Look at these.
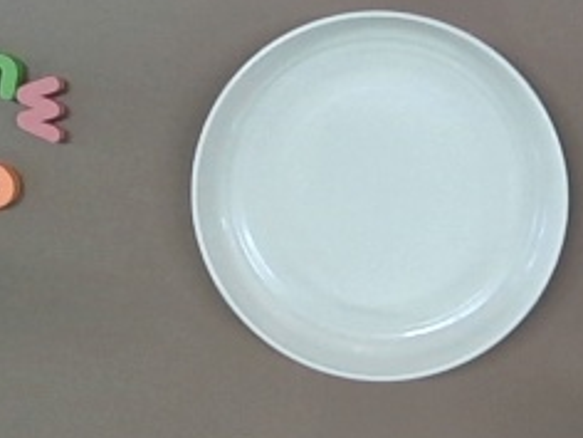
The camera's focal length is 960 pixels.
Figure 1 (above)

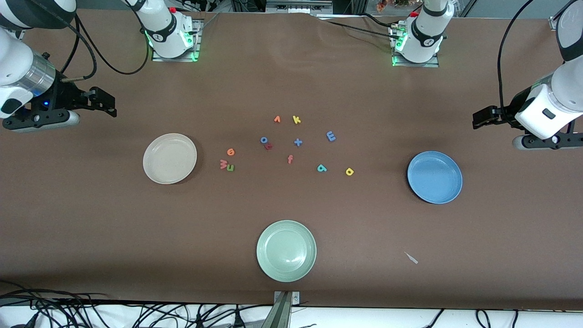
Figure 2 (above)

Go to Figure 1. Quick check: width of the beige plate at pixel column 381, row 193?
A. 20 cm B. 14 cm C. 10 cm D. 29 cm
A.
